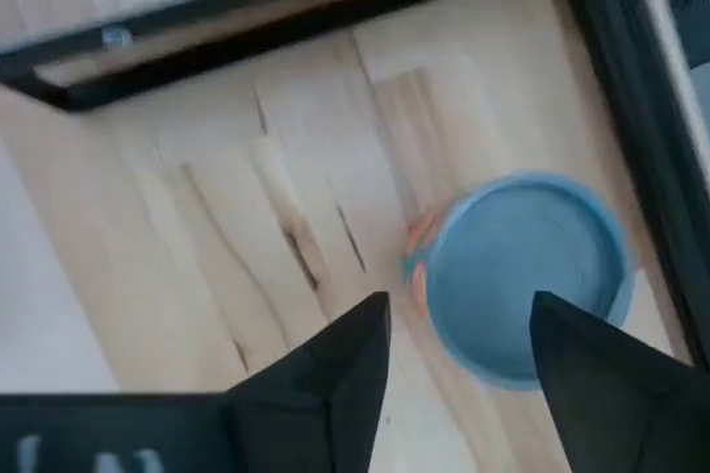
Relative to the gripper, the blue-topped can seen at (525,277) is on the right.
The approach depth from the fingertips to the blue-topped can seen at (525,277) is about 0.033 m.
